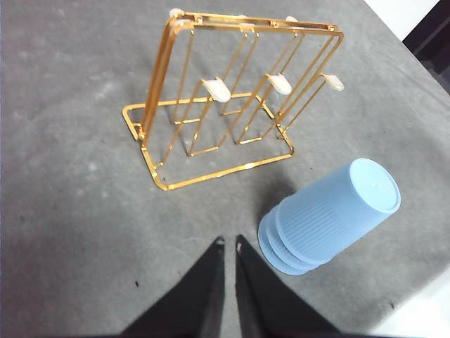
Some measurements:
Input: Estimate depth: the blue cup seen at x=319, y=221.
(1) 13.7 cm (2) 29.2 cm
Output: (2)
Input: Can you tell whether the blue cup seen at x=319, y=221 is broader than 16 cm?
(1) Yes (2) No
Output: (2)
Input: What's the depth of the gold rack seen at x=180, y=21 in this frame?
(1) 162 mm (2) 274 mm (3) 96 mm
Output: (2)
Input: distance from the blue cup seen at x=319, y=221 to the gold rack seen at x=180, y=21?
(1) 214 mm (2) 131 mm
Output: (1)
